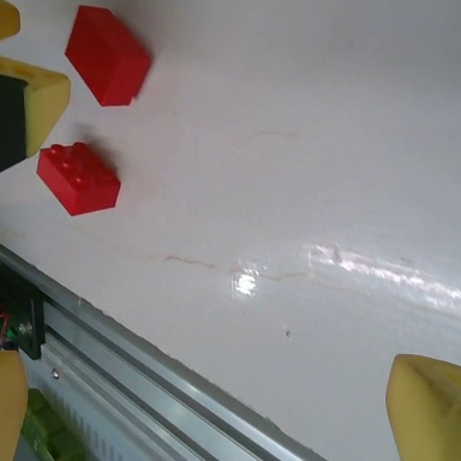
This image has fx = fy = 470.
**Question:** what is distance of the red lego at pixel column 108, row 57 to the camera
a: 245 mm
b: 515 mm
c: 746 mm
d: 355 mm
**Answer:** a

**Question:** Looking at the image, how far left or right of the fingertips is the red lego at pixel column 108, row 57?
a: left 51 mm
b: right 51 mm
**Answer:** a

**Question:** Up-down offset from the TCP line to the red lego at pixel column 108, row 57, per the wrist camera?
a: up 32 mm
b: down 32 mm
**Answer:** a

